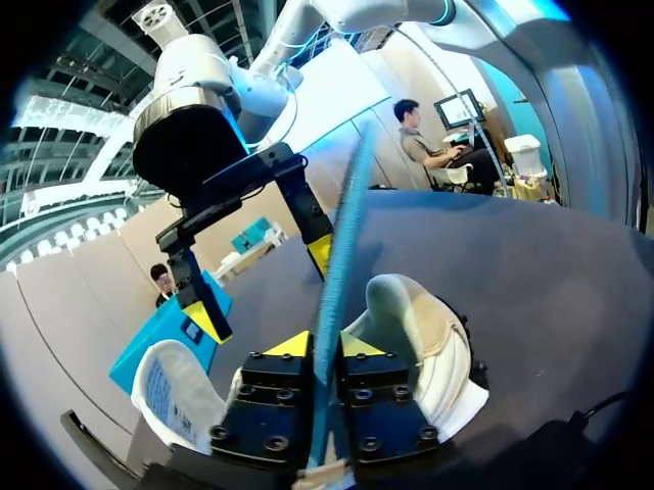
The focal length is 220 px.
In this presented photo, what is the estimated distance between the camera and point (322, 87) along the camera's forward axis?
1.432 metres

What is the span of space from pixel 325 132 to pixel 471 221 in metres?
1.698

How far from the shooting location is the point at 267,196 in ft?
7.344

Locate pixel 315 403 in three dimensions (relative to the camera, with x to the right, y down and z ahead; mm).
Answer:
(-4, 71, 81)

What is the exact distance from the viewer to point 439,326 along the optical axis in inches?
3.29

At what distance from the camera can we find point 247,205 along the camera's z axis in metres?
2.274

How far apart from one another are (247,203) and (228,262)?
72.1cm

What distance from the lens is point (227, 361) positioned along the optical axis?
0.342 meters

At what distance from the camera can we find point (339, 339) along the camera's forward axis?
104 millimetres

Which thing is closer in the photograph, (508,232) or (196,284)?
(196,284)

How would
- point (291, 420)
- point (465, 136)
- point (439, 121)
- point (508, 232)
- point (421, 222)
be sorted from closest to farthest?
point (291, 420), point (508, 232), point (421, 222), point (465, 136), point (439, 121)

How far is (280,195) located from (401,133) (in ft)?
4.520

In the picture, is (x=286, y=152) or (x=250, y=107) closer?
(x=286, y=152)

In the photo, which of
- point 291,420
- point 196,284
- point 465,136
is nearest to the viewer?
point 291,420

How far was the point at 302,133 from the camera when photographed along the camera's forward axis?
171.6 cm

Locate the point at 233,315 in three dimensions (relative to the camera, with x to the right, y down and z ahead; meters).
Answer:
(-0.249, 0.179, 0.533)

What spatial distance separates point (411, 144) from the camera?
5.095ft

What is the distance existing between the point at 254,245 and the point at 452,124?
246.8 cm

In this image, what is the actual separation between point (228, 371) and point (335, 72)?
6.457 feet

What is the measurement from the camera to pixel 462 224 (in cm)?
30.0

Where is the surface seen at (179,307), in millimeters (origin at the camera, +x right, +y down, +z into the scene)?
(-321, 127, 387)

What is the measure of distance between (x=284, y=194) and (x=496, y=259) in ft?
0.801
